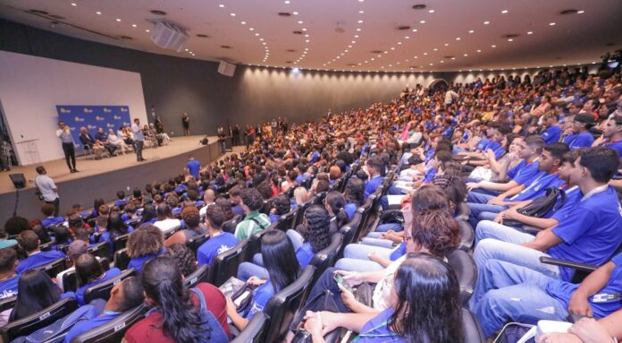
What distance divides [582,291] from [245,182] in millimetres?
5348

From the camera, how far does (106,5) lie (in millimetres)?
8117

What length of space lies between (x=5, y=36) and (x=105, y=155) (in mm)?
4438

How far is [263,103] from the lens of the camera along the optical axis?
73.3 ft

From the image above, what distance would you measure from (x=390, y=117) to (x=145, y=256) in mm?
15089

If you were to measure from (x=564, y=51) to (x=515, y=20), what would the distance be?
8856 millimetres

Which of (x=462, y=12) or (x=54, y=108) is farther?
(x=54, y=108)

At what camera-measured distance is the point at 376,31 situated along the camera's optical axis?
37.6 ft

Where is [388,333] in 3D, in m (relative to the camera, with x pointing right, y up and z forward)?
(0.31, -0.64, 1.23)

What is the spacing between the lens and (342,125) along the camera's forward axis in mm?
17641

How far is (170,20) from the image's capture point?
9523 mm

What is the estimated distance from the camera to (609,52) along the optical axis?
55.0 ft

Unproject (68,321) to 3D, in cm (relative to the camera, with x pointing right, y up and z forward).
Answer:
(-160, -99, 204)

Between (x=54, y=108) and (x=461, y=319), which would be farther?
(x=54, y=108)

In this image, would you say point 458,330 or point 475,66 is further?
point 475,66

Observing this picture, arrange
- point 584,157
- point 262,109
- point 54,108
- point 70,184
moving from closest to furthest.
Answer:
point 584,157 < point 70,184 < point 54,108 < point 262,109

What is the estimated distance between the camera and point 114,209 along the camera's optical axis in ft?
15.5

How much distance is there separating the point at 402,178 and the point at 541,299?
3.51 m

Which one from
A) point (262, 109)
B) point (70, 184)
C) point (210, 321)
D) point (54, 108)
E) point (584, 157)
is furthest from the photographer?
point (262, 109)

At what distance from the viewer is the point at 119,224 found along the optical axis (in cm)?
438

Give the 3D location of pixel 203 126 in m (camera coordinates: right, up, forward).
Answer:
(-6.51, 2.70, 18.62)

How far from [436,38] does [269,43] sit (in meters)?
7.02

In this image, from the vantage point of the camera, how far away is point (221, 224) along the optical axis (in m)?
2.90
